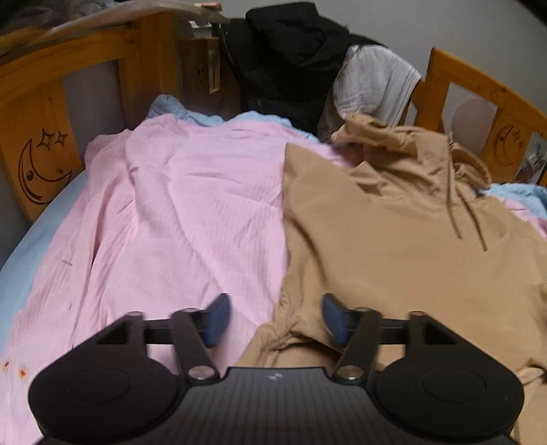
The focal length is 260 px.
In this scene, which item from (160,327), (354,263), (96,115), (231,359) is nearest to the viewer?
(160,327)

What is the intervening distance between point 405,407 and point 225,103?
3.054 ft

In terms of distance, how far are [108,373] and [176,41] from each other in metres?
0.57

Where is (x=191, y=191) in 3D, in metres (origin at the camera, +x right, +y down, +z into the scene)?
(-0.088, -0.047, 0.249)

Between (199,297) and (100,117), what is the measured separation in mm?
372

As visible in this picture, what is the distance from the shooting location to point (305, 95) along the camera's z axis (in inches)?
25.30

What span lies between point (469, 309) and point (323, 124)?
2.591ft

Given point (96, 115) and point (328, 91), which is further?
point (328, 91)

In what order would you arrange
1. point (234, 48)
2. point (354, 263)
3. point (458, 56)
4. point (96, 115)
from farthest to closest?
point (458, 56), point (234, 48), point (96, 115), point (354, 263)

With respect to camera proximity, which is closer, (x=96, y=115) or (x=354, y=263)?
(x=354, y=263)

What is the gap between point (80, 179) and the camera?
0.879 feet

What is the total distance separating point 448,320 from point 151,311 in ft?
0.77

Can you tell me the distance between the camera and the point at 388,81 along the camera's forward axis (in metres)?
0.68

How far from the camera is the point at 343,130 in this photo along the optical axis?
339mm

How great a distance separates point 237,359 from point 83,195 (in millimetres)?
267

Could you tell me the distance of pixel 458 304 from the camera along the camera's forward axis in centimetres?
17.6

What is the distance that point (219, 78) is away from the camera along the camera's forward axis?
0.72 meters

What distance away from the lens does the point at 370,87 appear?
0.68 meters

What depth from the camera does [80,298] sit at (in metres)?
0.16

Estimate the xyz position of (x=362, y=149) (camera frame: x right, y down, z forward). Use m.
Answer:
(0.123, -0.128, 0.337)

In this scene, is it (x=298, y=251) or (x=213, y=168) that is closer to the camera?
(x=298, y=251)

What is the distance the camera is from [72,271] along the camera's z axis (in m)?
0.17

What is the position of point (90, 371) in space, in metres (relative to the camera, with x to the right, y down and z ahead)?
(-0.051, 0.036, 0.048)
